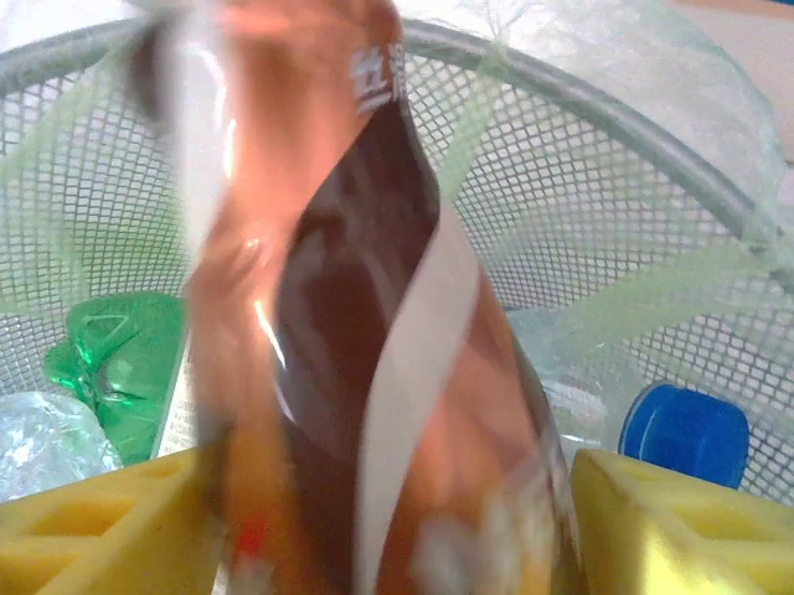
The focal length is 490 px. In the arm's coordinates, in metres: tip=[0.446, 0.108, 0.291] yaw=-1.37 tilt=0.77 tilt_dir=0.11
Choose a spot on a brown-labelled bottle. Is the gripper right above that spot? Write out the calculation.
Brown-labelled bottle: pixel (361, 322)
Spot straight below the gripper: (401, 471)
Offset right in the picture ≈ -0.009 m
Offset up in the picture ≈ 0.020 m
Picture right, in the arm's axes = (cos(yaw), sin(yaw)) = (cos(-1.37), sin(-1.37)) = (0.199, -0.980)
Picture up, in the arm's axes = (-sin(yaw), cos(yaw)) = (0.980, 0.199)
Move = offset right * picture right + offset up * picture up = -0.009 * (0.199, -0.980) + 0.020 * (0.980, 0.199) = (0.018, 0.013) m
Target = tip + move = (0.446, 0.108) + (0.018, 0.013) = (0.464, 0.121) m
Length of the move = sqrt(0.018^2 + 0.013^2) = 0.022 m
Lined up (within 0.02 m)? 0.022 >= 0.02, so no
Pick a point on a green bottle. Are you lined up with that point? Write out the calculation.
Green bottle: pixel (118, 360)
Spot straight below the gripper: (401, 471)
Offset right in the picture ≈ -0.088 m
Offset up in the picture ≈ 0.031 m
Picture right, in the arm's axes = (cos(yaw), sin(yaw)) = (cos(-1.37), sin(-1.37)) = (0.199, -0.980)
Picture up, in the arm's axes = (-sin(yaw), cos(yaw)) = (0.980, 0.199)
Move = offset right * picture right + offset up * picture up = -0.088 * (0.199, -0.980) + 0.031 * (0.980, 0.199) = (0.013, 0.092) m
Target = tip + move = (0.446, 0.108) + (0.013, 0.092) = (0.459, 0.200) m
Length of the move = sqrt(0.013^2 + 0.092^2) = 0.093 m
Lined up (within 0.02 m)? 0.093 >= 0.02, so no
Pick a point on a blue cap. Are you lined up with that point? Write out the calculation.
Blue cap: pixel (685, 434)
Spot straight below the gripper: (401, 471)
Offset right in the picture ≈ 0.071 m
Offset up in the picture ≈ 0.008 m
Picture right, in the arm's axes = (cos(yaw), sin(yaw)) = (cos(-1.37), sin(-1.37)) = (0.199, -0.980)
Picture up, in the arm's axes = (-sin(yaw), cos(yaw)) = (0.980, 0.199)
Move = offset right * picture right + offset up * picture up = 0.071 * (0.199, -0.980) + 0.008 * (0.980, 0.199) = (0.022, -0.068) m
Target = tip + move = (0.446, 0.108) + (0.022, -0.068) = (0.468, 0.040) m
Length of the move = sqrt(0.022^2 + (-0.068)^2) = 0.071 m
Lined up (within 0.02 m)? 0.071 >= 0.02, so no
